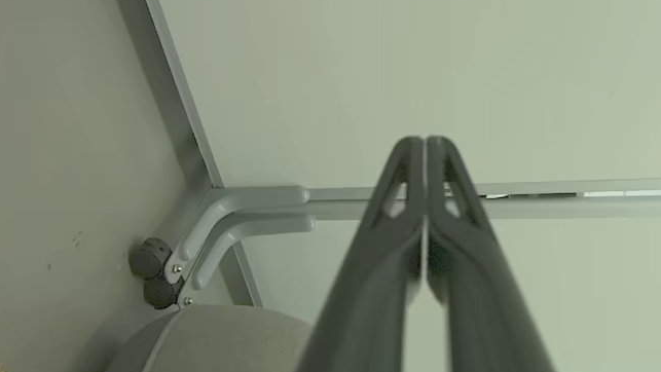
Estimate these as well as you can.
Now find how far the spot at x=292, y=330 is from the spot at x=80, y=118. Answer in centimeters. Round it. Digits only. 41
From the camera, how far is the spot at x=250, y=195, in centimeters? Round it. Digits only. 97
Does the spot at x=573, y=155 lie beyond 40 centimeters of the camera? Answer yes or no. Yes.
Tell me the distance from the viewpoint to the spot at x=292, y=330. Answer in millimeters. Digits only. 732
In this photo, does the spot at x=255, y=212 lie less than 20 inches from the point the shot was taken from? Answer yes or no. No.
